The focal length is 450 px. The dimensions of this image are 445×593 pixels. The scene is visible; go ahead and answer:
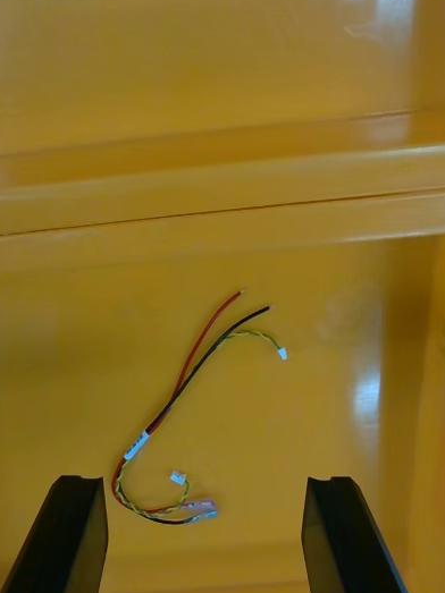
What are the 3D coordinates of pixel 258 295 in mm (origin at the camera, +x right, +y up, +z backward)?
(18, 1, -229)

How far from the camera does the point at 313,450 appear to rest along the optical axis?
0.274m

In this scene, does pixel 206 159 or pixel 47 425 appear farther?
pixel 47 425

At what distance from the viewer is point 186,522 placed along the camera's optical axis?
0.292m

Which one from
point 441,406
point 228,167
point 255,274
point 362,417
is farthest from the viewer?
point 362,417

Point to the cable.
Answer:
(137,445)

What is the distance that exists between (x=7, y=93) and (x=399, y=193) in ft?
0.532

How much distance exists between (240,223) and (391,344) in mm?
139

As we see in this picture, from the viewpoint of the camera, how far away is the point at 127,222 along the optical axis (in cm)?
14.4

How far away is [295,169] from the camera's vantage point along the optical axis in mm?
140

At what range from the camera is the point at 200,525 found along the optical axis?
0.296m

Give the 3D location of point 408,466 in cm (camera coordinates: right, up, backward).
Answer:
(11.4, -10.4, -28.3)

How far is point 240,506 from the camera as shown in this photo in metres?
0.290

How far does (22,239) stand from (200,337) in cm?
11.5

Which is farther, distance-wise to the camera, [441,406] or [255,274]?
[441,406]

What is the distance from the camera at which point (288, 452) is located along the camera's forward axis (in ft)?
0.897

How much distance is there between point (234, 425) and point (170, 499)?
6.9 centimetres

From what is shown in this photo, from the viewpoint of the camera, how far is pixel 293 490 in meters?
0.286
